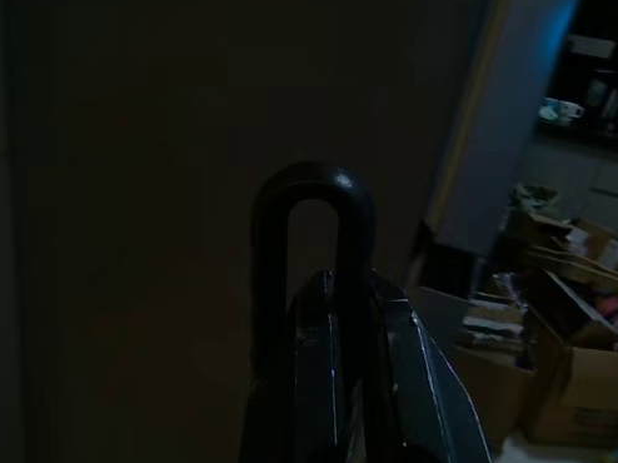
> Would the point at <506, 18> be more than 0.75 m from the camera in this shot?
No.
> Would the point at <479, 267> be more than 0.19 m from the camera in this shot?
Yes.
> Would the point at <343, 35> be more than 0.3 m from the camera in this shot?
Yes.
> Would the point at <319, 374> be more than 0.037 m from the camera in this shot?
Yes.
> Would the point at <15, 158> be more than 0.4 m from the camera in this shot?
Yes.
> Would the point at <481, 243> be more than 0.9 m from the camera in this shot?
No.
